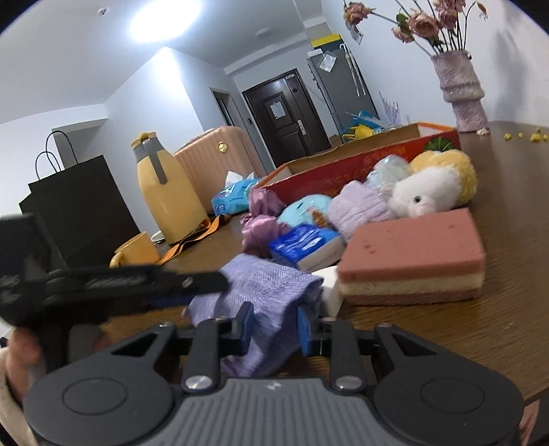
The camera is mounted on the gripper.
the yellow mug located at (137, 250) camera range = 20in
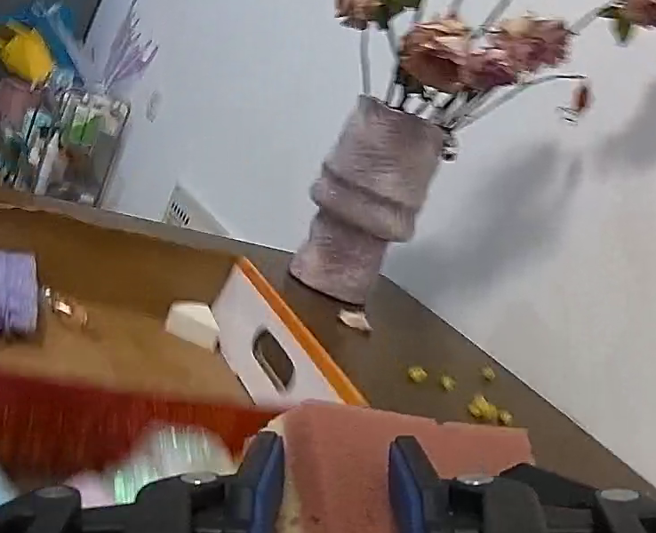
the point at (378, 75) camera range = 46in
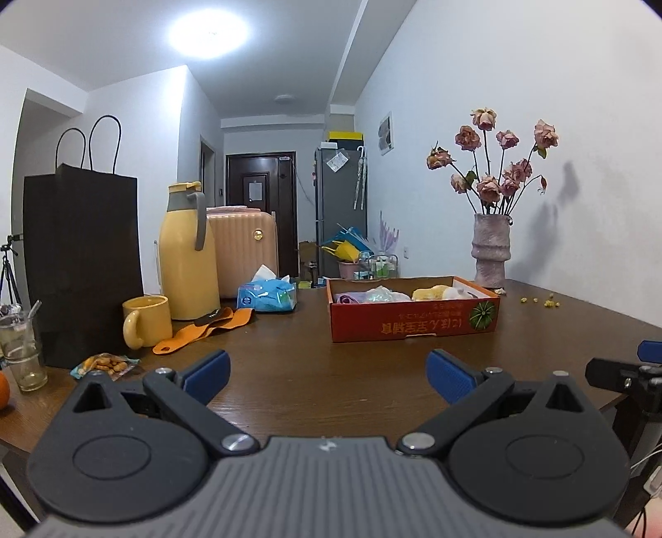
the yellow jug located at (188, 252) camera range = 24in
